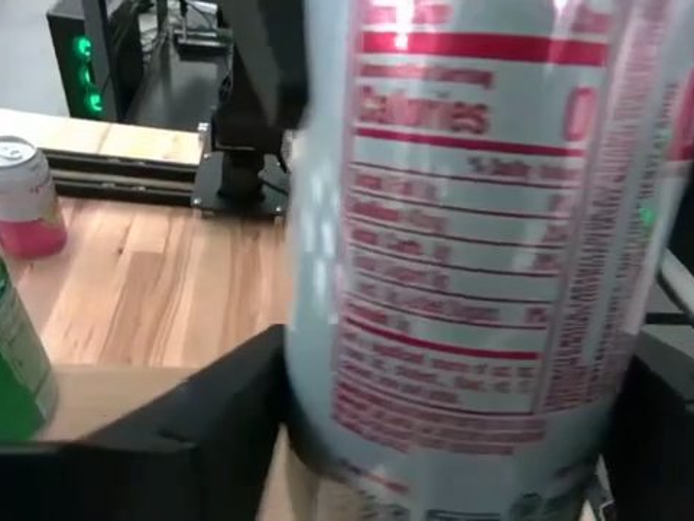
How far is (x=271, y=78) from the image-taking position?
7.3cm

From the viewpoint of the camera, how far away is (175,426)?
6.2 cm

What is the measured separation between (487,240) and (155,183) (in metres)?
0.655

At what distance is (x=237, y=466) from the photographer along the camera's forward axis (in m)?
0.074

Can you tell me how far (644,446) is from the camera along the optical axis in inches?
2.96

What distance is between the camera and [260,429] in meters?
0.084

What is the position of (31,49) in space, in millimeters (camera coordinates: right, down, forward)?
(-1660, -1107, 2510)

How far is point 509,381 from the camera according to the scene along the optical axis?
6.7cm

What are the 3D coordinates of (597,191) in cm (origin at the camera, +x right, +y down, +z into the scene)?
(3.3, -0.9, 6.0)

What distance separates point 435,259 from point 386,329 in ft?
0.043

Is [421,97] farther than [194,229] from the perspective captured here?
No

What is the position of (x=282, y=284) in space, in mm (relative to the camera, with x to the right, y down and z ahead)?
(-77, 29, 570)

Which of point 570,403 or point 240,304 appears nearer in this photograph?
point 570,403

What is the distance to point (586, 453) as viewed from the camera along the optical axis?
7.8cm

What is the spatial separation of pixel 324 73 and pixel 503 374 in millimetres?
50

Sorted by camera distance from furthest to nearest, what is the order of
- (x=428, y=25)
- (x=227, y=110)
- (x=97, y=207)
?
(x=97, y=207) > (x=227, y=110) > (x=428, y=25)

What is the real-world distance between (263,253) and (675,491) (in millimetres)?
556

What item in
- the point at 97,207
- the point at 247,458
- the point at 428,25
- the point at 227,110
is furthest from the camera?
the point at 97,207

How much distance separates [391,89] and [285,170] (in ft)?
1.957

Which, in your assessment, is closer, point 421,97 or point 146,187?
point 421,97

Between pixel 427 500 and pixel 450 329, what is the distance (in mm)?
30

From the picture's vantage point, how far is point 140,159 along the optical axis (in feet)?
2.179

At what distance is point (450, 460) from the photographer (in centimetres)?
7.1
